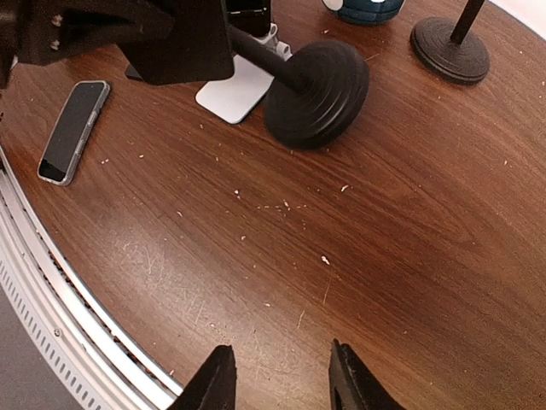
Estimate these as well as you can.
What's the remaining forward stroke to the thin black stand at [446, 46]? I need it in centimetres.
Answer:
About 26.9 centimetres along the axis.
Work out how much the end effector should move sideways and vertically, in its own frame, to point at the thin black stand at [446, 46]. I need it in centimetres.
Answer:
Go 20.5 centimetres to the right and 15.1 centimetres up.
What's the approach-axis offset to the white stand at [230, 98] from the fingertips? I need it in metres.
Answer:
Roughly 0.253 metres ahead of the tips.
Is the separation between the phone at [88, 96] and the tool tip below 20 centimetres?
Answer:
Nope.
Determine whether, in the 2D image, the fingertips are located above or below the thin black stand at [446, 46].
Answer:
In the 2D image, the fingertips are below the thin black stand at [446, 46].
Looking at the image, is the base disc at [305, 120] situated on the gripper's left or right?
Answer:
Right, that's it.
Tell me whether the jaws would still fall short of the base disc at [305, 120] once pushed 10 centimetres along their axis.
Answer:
Yep.
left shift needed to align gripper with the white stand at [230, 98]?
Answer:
Yep.
